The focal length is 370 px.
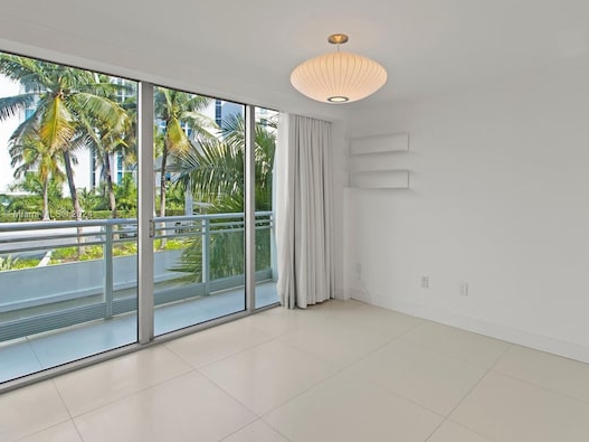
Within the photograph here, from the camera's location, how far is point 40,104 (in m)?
2.60

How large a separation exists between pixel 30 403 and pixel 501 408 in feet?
9.48

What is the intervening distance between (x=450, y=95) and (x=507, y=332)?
7.38 feet

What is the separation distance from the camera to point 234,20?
86.0 inches

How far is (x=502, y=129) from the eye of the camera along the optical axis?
3.16 metres

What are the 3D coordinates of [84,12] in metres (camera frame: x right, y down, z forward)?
(-1.20, -1.19, 2.13)

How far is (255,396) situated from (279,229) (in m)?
2.00

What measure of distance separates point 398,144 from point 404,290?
1565mm

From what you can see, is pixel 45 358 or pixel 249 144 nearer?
pixel 45 358

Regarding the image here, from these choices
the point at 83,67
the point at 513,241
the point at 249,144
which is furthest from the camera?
the point at 249,144

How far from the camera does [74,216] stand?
2839mm

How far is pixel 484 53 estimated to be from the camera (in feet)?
8.43

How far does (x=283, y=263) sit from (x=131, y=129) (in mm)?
2014

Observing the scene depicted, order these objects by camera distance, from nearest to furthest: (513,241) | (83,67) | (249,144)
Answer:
(83,67)
(513,241)
(249,144)

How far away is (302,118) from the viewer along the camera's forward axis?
13.3ft

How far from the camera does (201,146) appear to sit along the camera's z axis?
3.49 m

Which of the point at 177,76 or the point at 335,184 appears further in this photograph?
the point at 335,184

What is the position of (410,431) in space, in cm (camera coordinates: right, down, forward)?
(65, 116, 204)

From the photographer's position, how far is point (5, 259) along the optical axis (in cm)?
263

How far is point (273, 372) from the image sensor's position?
271 centimetres

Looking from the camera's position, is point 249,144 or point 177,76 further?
point 249,144

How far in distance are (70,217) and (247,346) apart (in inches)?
67.3

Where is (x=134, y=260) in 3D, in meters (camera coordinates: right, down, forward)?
(-1.35, 0.33, 3.16)
